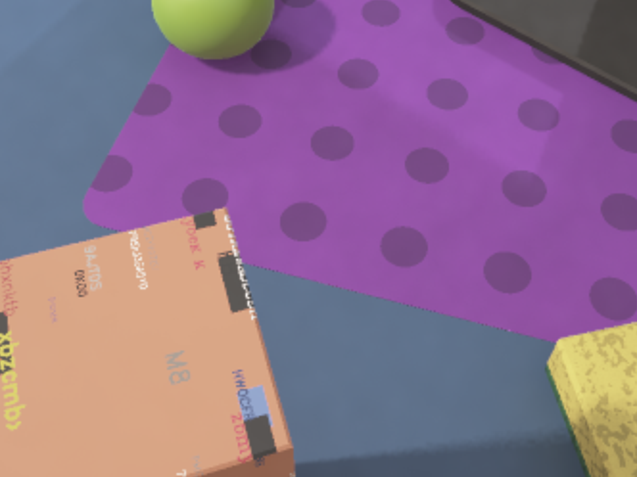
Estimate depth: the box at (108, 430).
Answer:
20.6cm
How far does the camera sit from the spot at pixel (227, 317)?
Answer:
22.0cm
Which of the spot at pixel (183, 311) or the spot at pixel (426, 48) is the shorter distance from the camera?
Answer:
The spot at pixel (183, 311)
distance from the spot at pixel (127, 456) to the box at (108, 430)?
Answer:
0.8cm
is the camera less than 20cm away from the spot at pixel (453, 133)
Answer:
No
